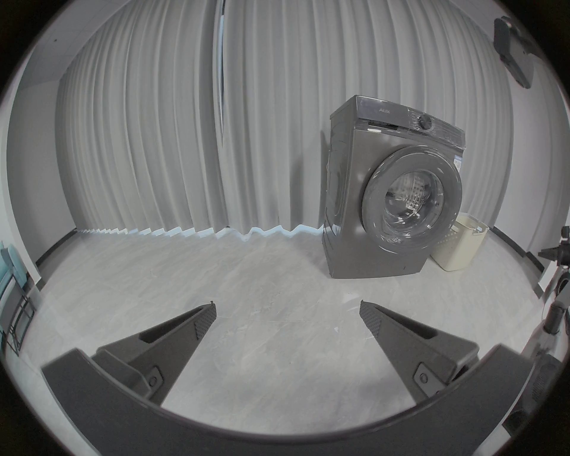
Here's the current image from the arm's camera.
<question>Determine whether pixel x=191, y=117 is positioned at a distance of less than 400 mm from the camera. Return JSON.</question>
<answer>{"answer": false}</answer>
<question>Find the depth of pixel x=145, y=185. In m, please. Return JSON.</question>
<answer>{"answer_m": 1.028}</answer>
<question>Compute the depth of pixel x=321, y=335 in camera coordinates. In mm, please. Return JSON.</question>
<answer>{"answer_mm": 533}</answer>
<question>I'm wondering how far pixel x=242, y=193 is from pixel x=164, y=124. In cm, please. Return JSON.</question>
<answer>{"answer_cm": 81.4}</answer>
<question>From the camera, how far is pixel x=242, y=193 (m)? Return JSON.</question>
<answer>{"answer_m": 1.093}</answer>
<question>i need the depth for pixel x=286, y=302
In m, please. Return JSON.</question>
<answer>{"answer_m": 0.683}</answer>
